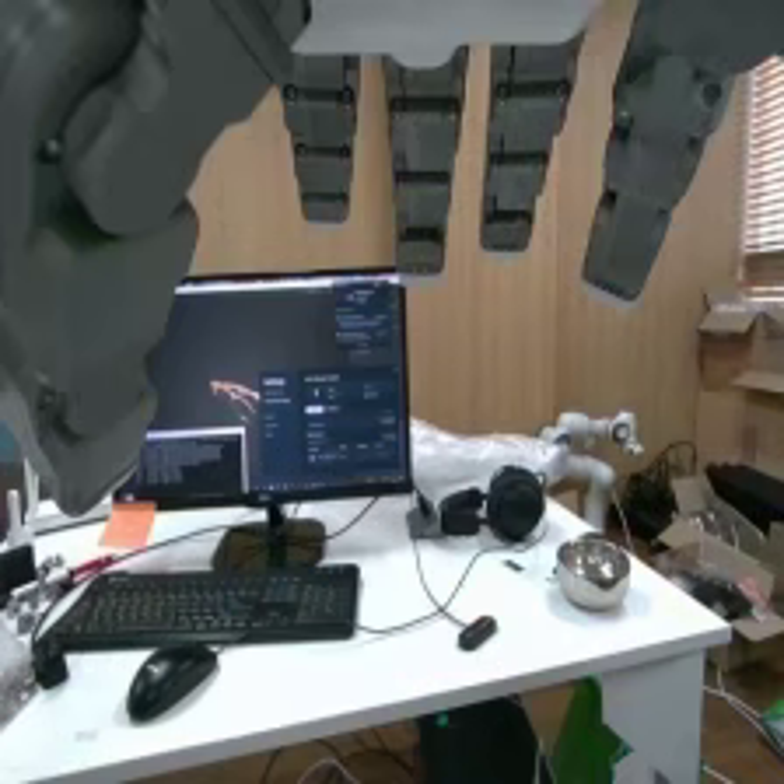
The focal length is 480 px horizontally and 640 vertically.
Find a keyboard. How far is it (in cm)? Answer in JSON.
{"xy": [117, 610], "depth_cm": 73.1}
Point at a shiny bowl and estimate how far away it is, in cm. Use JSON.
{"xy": [593, 568], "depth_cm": 74.0}
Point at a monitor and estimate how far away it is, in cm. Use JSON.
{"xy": [292, 386], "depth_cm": 90.5}
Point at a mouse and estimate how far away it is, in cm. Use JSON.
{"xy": [166, 677], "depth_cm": 56.9}
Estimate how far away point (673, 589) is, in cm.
76.6
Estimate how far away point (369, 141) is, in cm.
259.8
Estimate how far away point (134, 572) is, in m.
0.831
